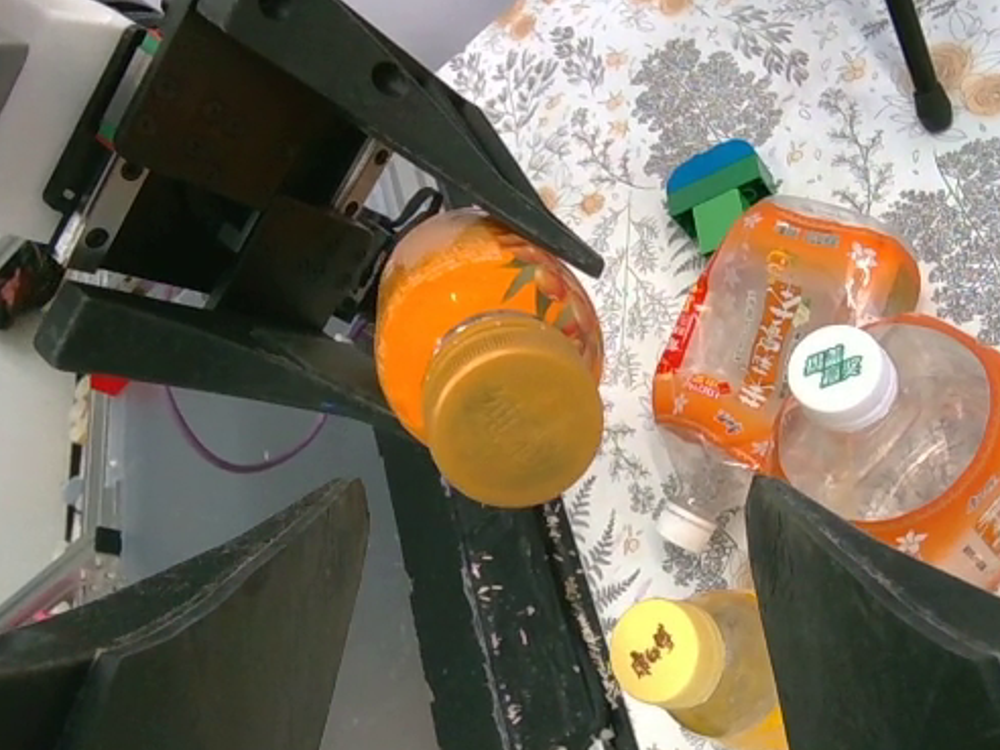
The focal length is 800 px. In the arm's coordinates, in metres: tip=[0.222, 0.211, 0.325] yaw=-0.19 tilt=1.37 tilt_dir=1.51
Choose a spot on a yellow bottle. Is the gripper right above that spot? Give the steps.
Yellow bottle: pixel (692, 657)
Going straight down, the gripper lands at: (916, 670)
Gap right in the picture ≈ -0.017 m
Gap up in the picture ≈ -0.018 m
Picture right, in the arm's axes = (cos(yaw), sin(yaw)) = (cos(-0.19), sin(-0.19)) = (0.982, -0.189)
Picture up, in the arm's axes = (-sin(yaw), cos(yaw)) = (0.189, 0.982)
Move = gap right × picture right + gap up × picture up = -0.017 × (0.982, -0.189) + (-0.018) × (0.189, 0.982) = (-0.020, -0.014) m
New position = tip + move = (0.222, 0.211) + (-0.020, -0.014) = (0.202, 0.197) m
Length of the move = √((-0.020)² + (-0.014)²) = 0.024 m
Lined up (within 0.02 m)? 0.024 ≥ 0.02, so no
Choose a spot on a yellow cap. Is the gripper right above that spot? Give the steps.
Yellow cap: pixel (511, 393)
Going straight down, the gripper lands at: (916, 670)
Gap right in the picture ≈ -0.014 m
Gap up in the picture ≈ 0.027 m
Picture right, in the arm's axes = (cos(yaw), sin(yaw)) = (cos(-0.19), sin(-0.19)) = (0.982, -0.189)
Picture up, in the arm's axes = (-sin(yaw), cos(yaw)) = (0.189, 0.982)
Move = gap right × picture right + gap up × picture up = -0.014 × (0.982, -0.189) + 0.027 × (0.189, 0.982) = (-0.009, 0.029) m
New position = tip + move = (0.222, 0.211) + (-0.009, 0.029) = (0.213, 0.240) m
Length of the move = √((-0.009)² + 0.029²) = 0.030 m
Lined up (within 0.02 m)? 0.030 ≥ 0.02, so no
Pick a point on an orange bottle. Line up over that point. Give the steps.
Orange bottle: pixel (488, 340)
Going straight down, the gripper lands at: (916, 670)
Gap right in the picture ≈ -0.016 m
Gap up in the picture ≈ 0.038 m
Picture right, in the arm's axes = (cos(yaw), sin(yaw)) = (cos(-0.19), sin(-0.19)) = (0.982, -0.189)
Picture up, in the arm's axes = (-sin(yaw), cos(yaw)) = (0.189, 0.982)
Move = gap right × picture right + gap up × picture up = -0.016 × (0.982, -0.189) + 0.038 × (0.189, 0.982) = (-0.009, 0.040) m
New position = tip + move = (0.222, 0.211) + (-0.009, 0.040) = (0.213, 0.251) m
Length of the move = √((-0.009)² + 0.040²) = 0.041 m
Lined up before the move (within 0.02 m)? 0.041 ≥ 0.02, so no
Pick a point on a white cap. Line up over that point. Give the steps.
White cap: pixel (840, 370)
Going straight down, the gripper lands at: (916, 670)
Gap right in the picture ≈ 0.031 m, ignoring height (the point only appears left of the landing spot because of the viewpoint)
Gap up in the picture ≈ 0.064 m
Picture right, in the arm's axes = (cos(yaw), sin(yaw)) = (cos(-0.19), sin(-0.19)) = (0.982, -0.189)
Picture up, in the arm's axes = (-sin(yaw), cos(yaw)) = (0.189, 0.982)
Move = gap right × picture right + gap up × picture up = 0.031 × (0.982, -0.189) + 0.064 × (0.189, 0.982) = (0.043, 0.057) m
New position = tip + move = (0.222, 0.211) + (0.043, 0.057) = (0.265, 0.268) m
Length of the move = √(0.043² + 0.057²) = 0.071 m
Lined up before the move (within 0.02 m)? 0.071 ≥ 0.02, so no
